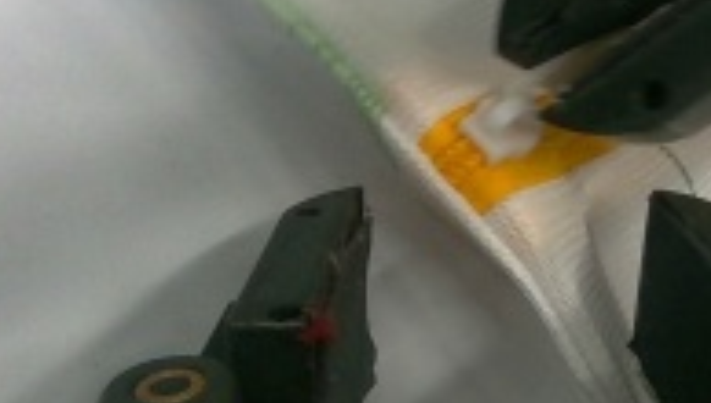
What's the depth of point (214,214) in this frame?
Close to 12.2 centimetres.
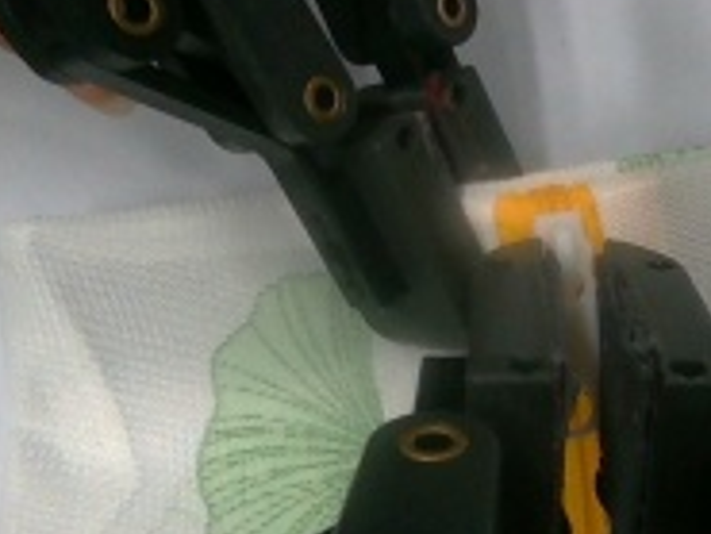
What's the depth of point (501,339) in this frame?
Close to 7.7 centimetres.
